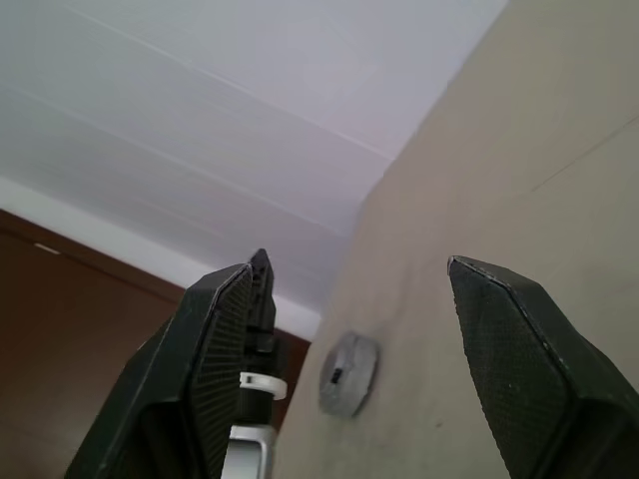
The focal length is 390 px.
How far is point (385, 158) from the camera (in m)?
0.838
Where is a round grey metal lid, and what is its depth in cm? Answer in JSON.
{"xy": [351, 361], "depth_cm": 39.9}
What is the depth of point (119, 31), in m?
0.776
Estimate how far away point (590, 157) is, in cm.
21.4
